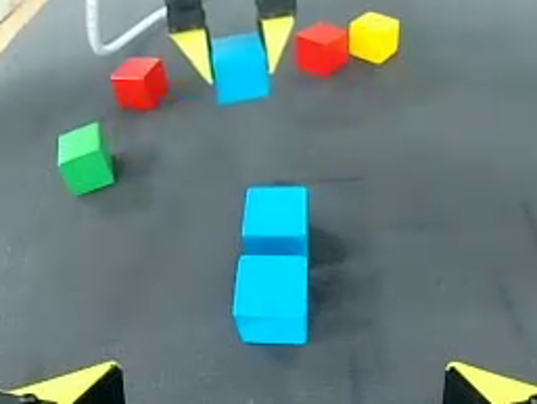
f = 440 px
Which arrow key, right or left, moves a cursor on this image from the green cube located at (84, 147) toward the blue cube located at (270, 308)? Answer: right
If the green cube located at (84, 147) were nudged slightly to the left in the image, would the gap between it and the blue cube located at (270, 308) in the photo shrink? Answer: no
If the photo were flipped vertically, which side would the yellow cube located at (377, 32) be on, left or right? Answer: right
If this photo were mirrored left to right, would the red cube located at (141, 82) end up on the left half? Answer: no
With a depth crop keeping only points closer than some threshold, which of the blue cube located at (270, 308) or the yellow cube located at (377, 32) could be kept while the other is removed? Answer: the blue cube
Tallying items from right to left across the image, does the yellow cube located at (377, 32) get tallied before the red cube located at (141, 82)? Answer: yes
